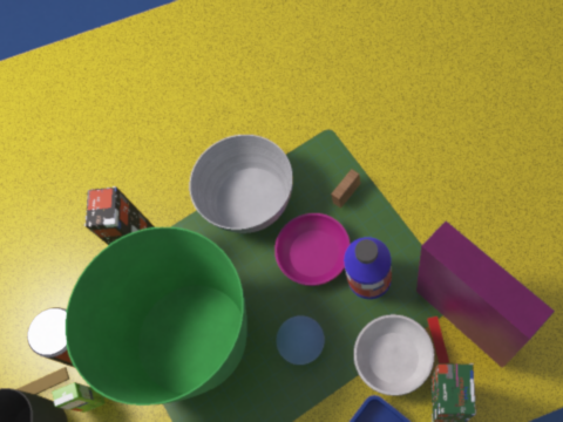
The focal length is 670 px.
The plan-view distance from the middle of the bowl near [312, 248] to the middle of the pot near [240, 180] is 13.9 centimeters.
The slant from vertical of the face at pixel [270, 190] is 90 deg.
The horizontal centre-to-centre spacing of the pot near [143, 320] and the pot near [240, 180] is 23.0 centimeters.
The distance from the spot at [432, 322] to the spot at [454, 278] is 19.1 centimeters.
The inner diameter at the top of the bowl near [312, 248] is 10.5 centimeters.
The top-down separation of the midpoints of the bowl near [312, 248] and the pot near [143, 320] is 21.7 centimeters.
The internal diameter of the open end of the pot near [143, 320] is 21.9 centimeters.
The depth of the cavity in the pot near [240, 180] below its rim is 7.0 centimeters.
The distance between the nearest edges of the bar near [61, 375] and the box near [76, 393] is 3.5 centimeters.
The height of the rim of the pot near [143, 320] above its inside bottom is 16.5 centimeters.
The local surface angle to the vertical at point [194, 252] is 10 deg.
